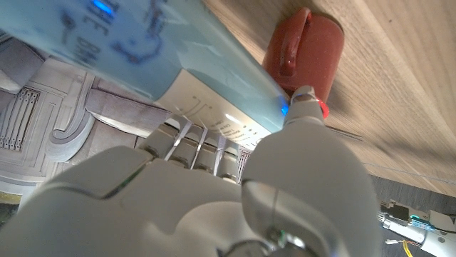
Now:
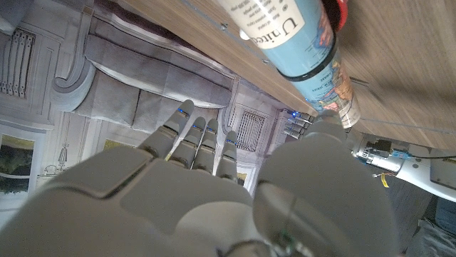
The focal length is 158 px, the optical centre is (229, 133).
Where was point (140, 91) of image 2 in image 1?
[137, 138]
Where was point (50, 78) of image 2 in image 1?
[49, 131]
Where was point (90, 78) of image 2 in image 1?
[88, 128]
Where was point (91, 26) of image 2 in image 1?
[94, 82]
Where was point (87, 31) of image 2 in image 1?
[90, 86]
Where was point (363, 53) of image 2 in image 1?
[352, 115]
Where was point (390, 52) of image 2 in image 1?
[378, 117]
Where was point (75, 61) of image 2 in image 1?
[75, 113]
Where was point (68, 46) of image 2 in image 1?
[70, 100]
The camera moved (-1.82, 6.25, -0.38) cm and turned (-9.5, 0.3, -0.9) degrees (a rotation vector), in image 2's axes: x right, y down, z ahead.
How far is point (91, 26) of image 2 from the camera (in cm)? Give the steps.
In image 1: (94, 82)
Lens distortion: small, but non-square pixels can throw off triangulation
Depth by eye ~ 53.2 cm
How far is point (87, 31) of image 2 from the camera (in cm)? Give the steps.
In image 1: (90, 86)
Lens distortion: small, but non-square pixels can throw off triangulation
Depth by eye ~ 53.0 cm
